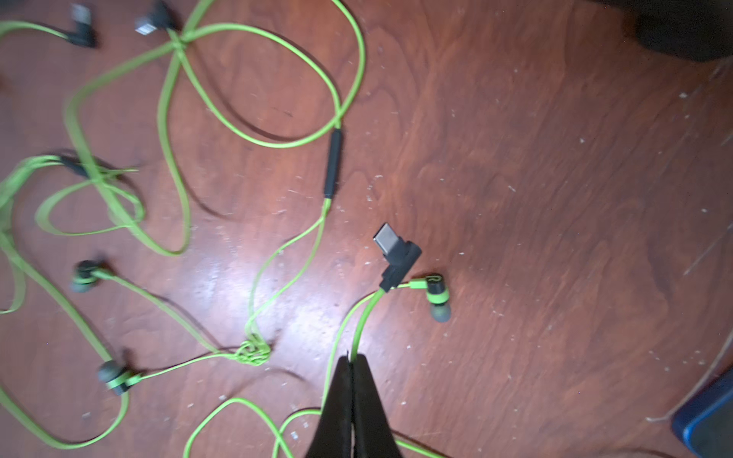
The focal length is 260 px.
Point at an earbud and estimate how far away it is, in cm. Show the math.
Position in the image: (431, 283)
Opposite edges: (423, 278), (451, 314)
Apparent span = √((451 - 423)² + (314 - 278)²) = 46 px
Physical span ≈ 2.6 cm
Distance = focal length × physical span / apparent span = 260 × 2.6 / 46 = 14.7 cm
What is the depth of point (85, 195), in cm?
17.6
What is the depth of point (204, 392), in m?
0.181
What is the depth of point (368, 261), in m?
0.155
